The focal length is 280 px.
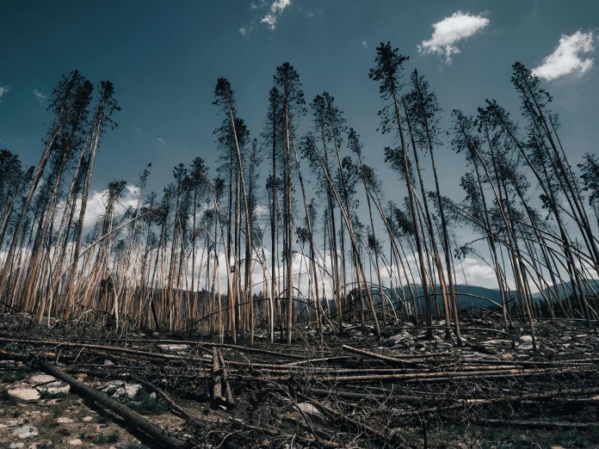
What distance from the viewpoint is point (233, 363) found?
4.47 meters

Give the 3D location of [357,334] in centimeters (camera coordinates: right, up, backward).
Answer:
(217, -405, -1042)

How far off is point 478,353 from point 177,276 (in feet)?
47.3

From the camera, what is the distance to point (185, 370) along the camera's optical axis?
15.5 ft

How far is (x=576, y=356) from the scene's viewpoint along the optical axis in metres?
5.57

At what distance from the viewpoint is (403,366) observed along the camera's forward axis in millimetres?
4521

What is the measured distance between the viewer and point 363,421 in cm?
293

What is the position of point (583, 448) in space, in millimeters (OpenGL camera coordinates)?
(2986, -2354, -2871)

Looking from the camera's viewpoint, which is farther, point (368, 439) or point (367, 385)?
point (367, 385)

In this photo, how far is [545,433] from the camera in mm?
3181

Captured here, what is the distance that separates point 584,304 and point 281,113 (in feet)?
39.5

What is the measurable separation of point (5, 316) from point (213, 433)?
14.2 meters

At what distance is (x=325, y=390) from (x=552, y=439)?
2549 mm

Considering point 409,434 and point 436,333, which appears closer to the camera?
point 409,434

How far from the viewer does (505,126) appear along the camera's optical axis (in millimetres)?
10139

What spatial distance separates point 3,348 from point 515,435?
26.4ft

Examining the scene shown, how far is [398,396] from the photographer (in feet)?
11.9

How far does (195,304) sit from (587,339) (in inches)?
623

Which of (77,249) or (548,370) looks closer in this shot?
(548,370)

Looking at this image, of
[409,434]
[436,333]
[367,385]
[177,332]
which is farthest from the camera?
[177,332]

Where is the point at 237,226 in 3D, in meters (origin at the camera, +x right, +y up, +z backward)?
(-2.23, -0.07, -10.55)

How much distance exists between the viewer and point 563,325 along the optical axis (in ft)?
35.0

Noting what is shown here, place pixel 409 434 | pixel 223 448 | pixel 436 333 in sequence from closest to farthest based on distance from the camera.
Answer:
pixel 223 448
pixel 409 434
pixel 436 333
